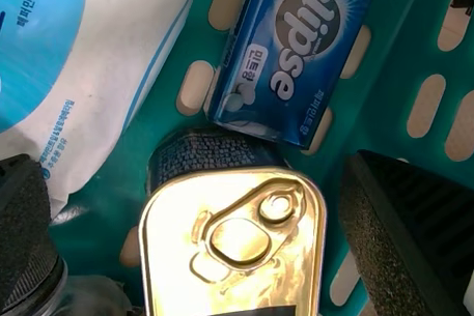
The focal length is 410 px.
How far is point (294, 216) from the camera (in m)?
0.123
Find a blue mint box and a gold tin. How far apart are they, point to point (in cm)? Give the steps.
Blue mint box: at (305, 18), depth ≈ 12.9 cm
Gold tin: at (232, 297), depth ≈ 13.1 cm
Gap across the image ≈ 9.3 cm
Depth gap = 13.1 − 12.9 = 0.2 cm
Straight-line distance = √(gap across the image² + depth gap²) = √(9.3² + 0.2²) = 9.3 cm
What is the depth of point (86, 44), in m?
0.104
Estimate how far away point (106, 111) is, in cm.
11.4
